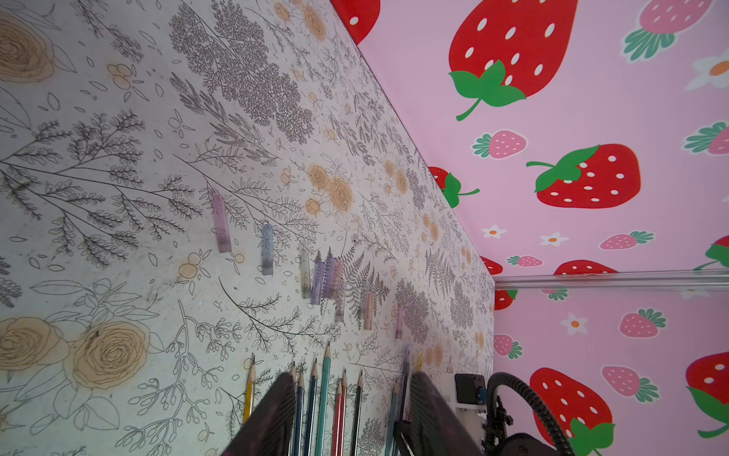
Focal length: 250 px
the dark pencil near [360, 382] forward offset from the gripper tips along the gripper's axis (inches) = 6.0
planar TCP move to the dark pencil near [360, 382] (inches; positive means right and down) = +0.3, +8.6
